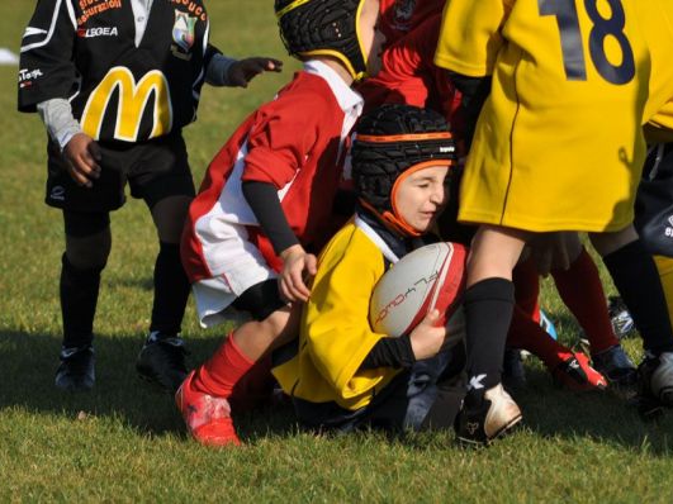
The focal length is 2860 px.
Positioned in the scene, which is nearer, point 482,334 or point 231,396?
point 482,334

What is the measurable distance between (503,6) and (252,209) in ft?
3.59

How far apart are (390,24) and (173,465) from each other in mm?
1881

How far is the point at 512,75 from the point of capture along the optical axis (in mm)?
8822

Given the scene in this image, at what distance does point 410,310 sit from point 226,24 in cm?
4211

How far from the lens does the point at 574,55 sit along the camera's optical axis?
878 centimetres

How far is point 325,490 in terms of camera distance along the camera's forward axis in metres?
8.55

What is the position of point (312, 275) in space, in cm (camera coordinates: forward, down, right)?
(927, 8, -8)

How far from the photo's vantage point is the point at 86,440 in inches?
399

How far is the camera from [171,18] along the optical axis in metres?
11.9

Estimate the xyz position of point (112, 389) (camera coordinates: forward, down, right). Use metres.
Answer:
(11.99, 0.58, -0.94)

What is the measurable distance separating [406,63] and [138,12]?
86.9 inches

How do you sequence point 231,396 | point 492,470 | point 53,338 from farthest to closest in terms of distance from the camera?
1. point 53,338
2. point 231,396
3. point 492,470

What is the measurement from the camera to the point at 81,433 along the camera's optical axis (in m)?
10.3

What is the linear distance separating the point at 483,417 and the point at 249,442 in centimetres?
127

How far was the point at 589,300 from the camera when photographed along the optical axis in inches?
420

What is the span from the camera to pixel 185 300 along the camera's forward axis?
39.7 ft

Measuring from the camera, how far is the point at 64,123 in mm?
11154

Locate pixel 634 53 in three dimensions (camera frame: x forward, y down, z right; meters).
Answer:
(9.10, -0.63, 0.95)

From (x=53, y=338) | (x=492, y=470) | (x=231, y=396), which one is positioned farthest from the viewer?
(x=53, y=338)

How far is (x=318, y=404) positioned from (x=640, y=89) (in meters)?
1.66

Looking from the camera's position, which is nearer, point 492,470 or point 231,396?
point 492,470

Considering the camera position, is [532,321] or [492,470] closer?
[492,470]
